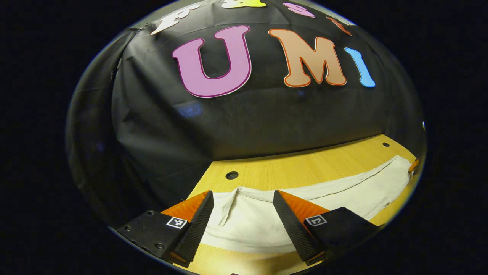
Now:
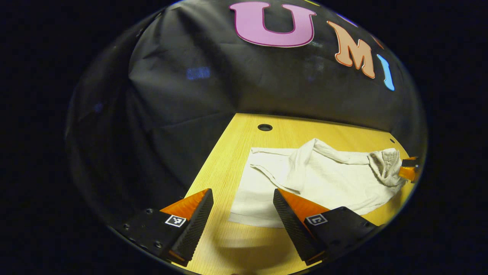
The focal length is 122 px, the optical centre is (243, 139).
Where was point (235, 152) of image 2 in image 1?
hidden
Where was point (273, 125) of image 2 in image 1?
[240, 171]
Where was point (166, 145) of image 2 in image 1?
[162, 191]
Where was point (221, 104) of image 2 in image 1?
[194, 157]
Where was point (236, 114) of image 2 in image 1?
[212, 163]
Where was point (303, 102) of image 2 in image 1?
[267, 142]
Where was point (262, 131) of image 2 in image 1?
[228, 180]
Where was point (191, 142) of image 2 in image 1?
[181, 188]
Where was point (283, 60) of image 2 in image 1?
[231, 108]
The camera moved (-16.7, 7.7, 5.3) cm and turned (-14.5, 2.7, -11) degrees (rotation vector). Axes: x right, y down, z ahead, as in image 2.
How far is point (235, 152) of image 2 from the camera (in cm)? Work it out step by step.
Same point in image 1: hidden, so can't triangulate
Estimated depth ≈ 30.0 cm
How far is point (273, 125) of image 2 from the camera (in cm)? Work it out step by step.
Same point in image 1: (240, 171)
Lens distortion: too large to triangulate
Estimated depth ≈ 45.0 cm
